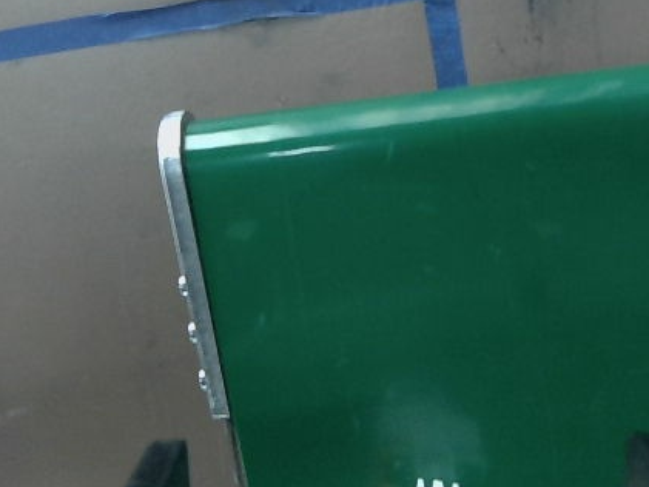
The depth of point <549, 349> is 7.2 inches.
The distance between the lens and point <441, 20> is 9.0 inches.
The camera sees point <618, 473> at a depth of 7.6 inches.
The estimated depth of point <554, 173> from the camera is 6.7 inches.
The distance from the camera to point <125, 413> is 11.2 inches.
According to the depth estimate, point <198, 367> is 10.8 inches from the camera.
